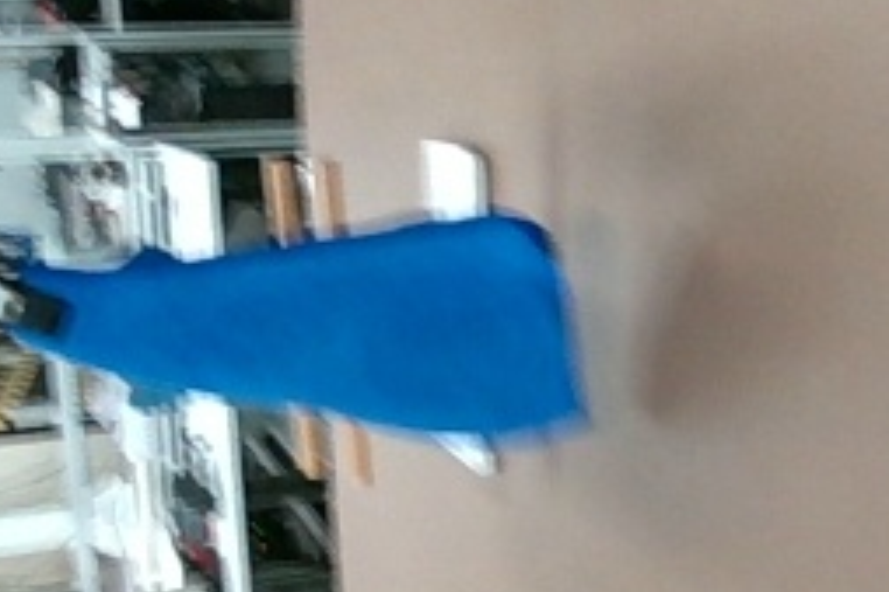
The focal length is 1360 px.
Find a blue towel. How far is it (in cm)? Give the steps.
Pixel: (421, 327)
Edges: (89, 366), (569, 321)
Size in pixels = sqrt((569 - 89)**2 + (366 - 321)**2) = 482 px
True size ~ 26.1 cm
Distance = focal length * true size / size in pixels = 1360 * 26.1 / 482 = 73.6 cm
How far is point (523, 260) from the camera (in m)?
0.76
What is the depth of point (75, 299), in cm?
67.0
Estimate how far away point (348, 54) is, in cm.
132.9
